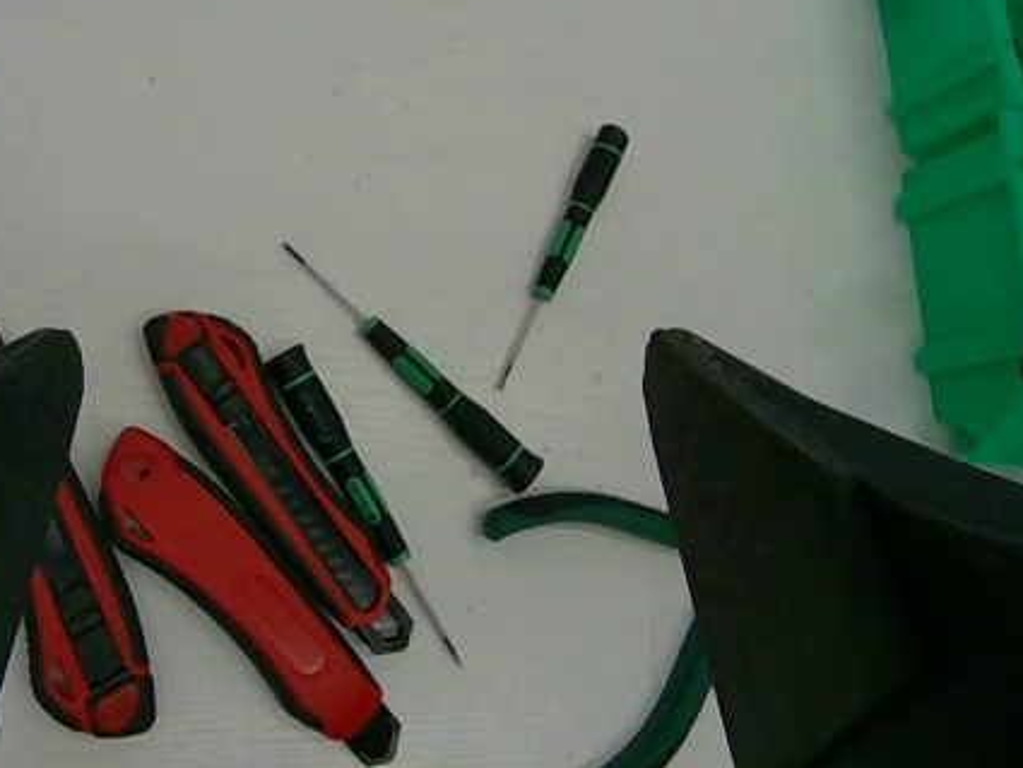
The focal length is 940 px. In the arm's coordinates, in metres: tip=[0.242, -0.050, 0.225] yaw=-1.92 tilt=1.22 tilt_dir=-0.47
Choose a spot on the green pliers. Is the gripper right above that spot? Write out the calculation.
Green pliers: pixel (648, 749)
Going straight down, the gripper lands at: (197, 464)
Gap right in the image ≈ 0.192 m
Gap up in the image ≈ -0.110 m
Image right, in the arm's axes = (cos(yaw), sin(yaw)) = (cos(-1.92), sin(-1.92)) = (-0.342, -0.940)
Image up, in the arm's axes = (-sin(yaw), cos(yaw)) = (0.940, -0.342)
Move = gap right × image right + gap up × image up = 0.192 × (-0.342, -0.940) + (-0.110) × (0.940, -0.342) = (-0.169, -0.143) m
Goal = tip + move = (0.242, -0.050) + (-0.169, -0.143) = (0.073, -0.193) m
Distance to move = √((-0.169)² + (-0.143)²) = 0.221 m
Lined up (within 0.02 m)? 0.221 ≥ 0.02, so no
